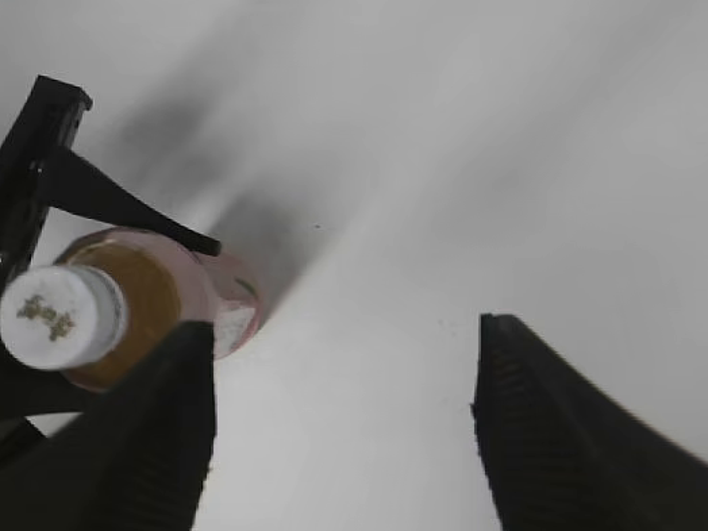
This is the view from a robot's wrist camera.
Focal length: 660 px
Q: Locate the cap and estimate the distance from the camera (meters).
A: column 60, row 316, 0.18 m
